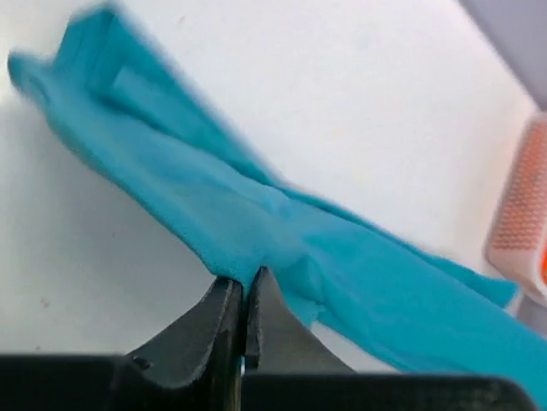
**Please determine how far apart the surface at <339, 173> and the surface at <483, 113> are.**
The actual distance between the surface at <339, 173> and the surface at <483, 113> is close to 32.0 centimeters.

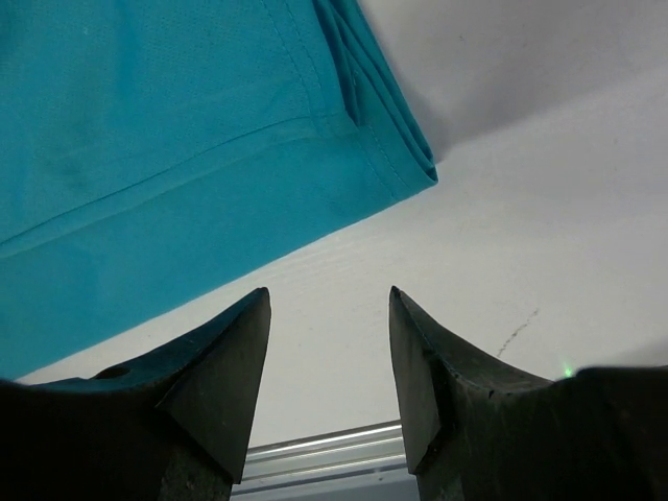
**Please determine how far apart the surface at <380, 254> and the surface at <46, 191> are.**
The actual distance between the surface at <380, 254> and the surface at <46, 191> is close to 17.8 centimeters.

